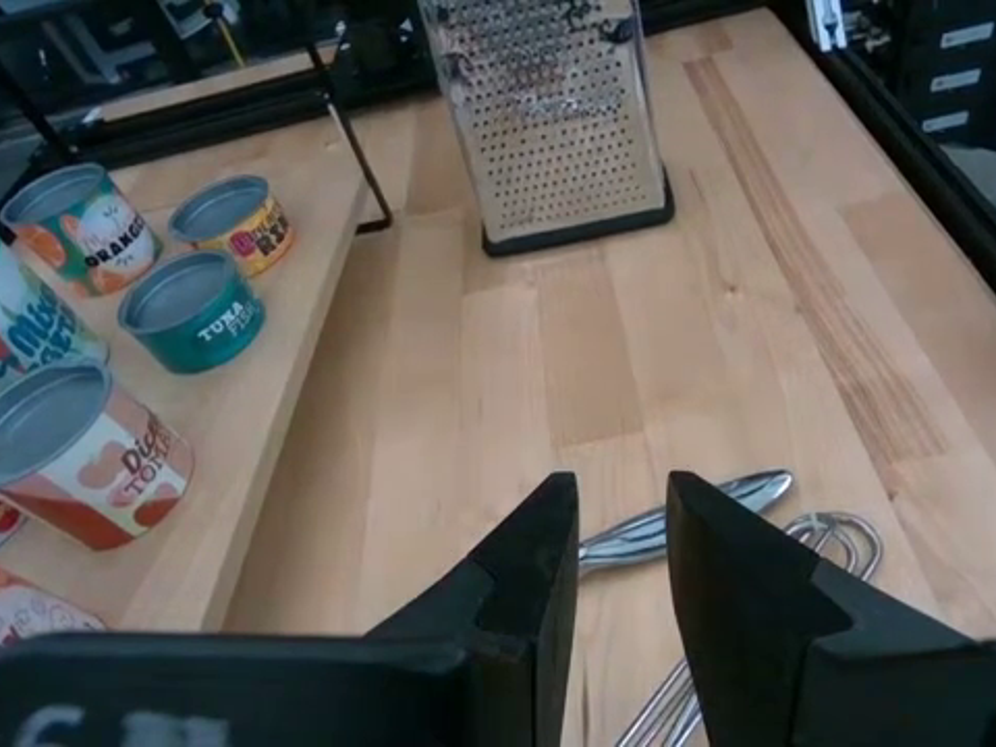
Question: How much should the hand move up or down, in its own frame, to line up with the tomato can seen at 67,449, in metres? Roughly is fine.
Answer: You'd move 0.06 metres down.

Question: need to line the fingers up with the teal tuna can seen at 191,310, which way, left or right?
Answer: That's left.

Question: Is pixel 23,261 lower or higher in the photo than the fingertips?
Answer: Pixel 23,261 is higher in the photo.

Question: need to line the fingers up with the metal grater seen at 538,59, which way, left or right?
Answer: That's left.

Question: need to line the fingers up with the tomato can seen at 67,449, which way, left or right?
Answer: That's left.

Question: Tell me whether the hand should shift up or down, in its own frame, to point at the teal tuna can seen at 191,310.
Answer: It's down.

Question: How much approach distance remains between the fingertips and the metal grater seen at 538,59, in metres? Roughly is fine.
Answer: Around 0.30 metres to go.

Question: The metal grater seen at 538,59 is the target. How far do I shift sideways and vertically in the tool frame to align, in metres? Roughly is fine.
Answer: Go 0.02 metres left and 0.10 metres up.

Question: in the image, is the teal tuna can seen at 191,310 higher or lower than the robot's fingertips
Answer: The teal tuna can seen at 191,310 is higher in the image.

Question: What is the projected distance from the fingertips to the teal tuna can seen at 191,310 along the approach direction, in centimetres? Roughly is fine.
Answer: Looks like 24 centimetres.

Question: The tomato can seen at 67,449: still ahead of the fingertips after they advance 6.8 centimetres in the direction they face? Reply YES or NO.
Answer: YES.

